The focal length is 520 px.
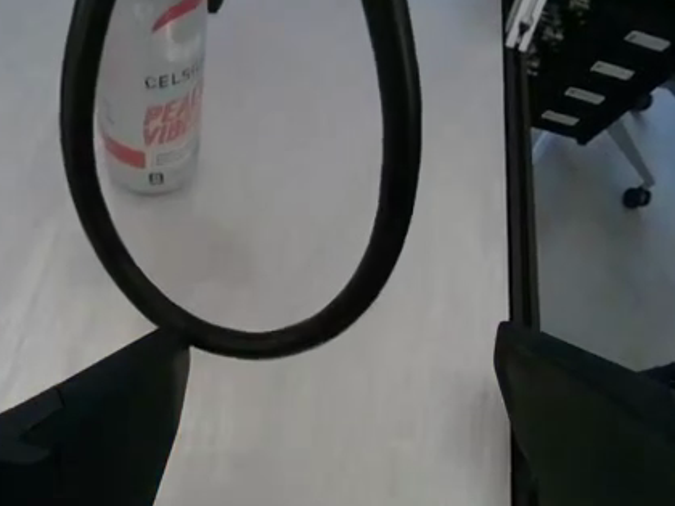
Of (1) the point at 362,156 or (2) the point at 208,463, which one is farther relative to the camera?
(1) the point at 362,156

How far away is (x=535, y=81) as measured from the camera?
0.627m

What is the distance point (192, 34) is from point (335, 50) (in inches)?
8.22

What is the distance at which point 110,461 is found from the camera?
2.71 inches

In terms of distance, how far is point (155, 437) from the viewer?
0.279 feet

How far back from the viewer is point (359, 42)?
1.380ft

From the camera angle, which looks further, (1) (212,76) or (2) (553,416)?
(1) (212,76)

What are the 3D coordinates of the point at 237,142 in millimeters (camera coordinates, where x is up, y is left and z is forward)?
(76, 70, 352)

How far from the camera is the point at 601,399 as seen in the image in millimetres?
76

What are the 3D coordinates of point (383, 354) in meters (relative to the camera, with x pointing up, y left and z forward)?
(-0.062, -0.027, 0.323)

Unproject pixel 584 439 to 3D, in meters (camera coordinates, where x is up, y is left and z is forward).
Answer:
(-0.028, -0.037, 0.081)

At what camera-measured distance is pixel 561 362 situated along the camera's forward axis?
0.087m

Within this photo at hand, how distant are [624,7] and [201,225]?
482mm

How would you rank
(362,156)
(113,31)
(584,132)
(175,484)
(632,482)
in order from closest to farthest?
(632,482) < (113,31) < (175,484) < (362,156) < (584,132)

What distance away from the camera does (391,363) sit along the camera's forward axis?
0.322 m

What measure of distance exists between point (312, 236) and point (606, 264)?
1.415 meters

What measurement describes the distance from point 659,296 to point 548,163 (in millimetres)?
481

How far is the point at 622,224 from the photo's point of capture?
5.263ft

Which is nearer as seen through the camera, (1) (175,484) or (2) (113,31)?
(2) (113,31)

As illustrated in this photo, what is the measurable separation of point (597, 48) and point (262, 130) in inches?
16.35

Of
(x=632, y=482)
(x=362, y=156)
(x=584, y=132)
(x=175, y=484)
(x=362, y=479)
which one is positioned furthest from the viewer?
(x=584, y=132)

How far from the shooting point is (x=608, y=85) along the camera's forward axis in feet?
2.034
